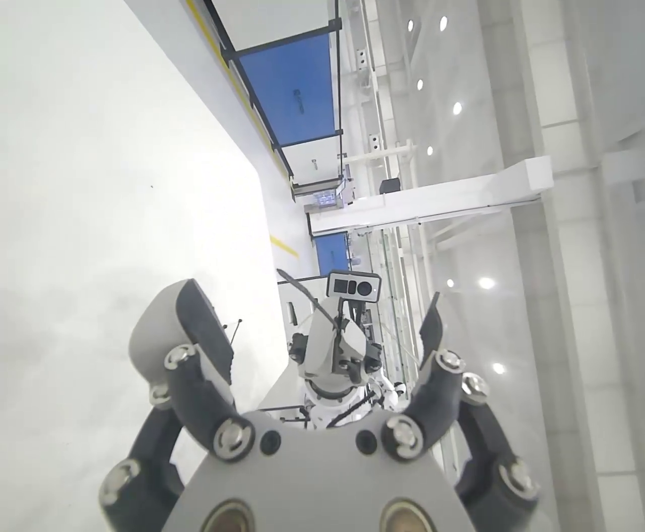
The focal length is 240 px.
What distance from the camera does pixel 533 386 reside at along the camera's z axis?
8.420ft

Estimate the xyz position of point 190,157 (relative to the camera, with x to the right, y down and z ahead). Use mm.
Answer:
(-191, -186, 348)

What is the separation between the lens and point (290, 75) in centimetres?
177.5

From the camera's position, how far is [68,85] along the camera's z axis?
0.582 feet

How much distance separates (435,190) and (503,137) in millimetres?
976

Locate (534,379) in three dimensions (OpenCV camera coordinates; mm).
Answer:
(2510, 1134, 2551)

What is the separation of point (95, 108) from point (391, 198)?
2.760 m

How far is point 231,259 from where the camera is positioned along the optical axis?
1.482 feet

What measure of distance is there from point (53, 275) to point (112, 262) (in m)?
0.051

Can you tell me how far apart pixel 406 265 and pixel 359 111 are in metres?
2.957

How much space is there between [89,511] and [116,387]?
0.089 metres

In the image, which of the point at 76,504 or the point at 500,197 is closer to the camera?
the point at 76,504

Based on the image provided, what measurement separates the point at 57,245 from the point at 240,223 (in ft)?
1.181

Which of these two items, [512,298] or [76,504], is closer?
[76,504]

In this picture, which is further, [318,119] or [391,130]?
[391,130]

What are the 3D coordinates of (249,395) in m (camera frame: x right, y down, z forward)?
(-0.127, 0.224, 0.445)

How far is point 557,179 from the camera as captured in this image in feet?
6.243

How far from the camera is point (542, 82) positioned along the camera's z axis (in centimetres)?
190.1

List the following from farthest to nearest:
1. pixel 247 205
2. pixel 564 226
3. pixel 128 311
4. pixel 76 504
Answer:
pixel 564 226
pixel 247 205
pixel 128 311
pixel 76 504

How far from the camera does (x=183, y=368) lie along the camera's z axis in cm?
6.8

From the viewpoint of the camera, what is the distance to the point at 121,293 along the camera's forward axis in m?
0.216

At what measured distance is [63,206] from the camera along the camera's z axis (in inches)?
6.79

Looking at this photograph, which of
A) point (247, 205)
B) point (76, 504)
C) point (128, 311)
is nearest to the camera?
point (76, 504)
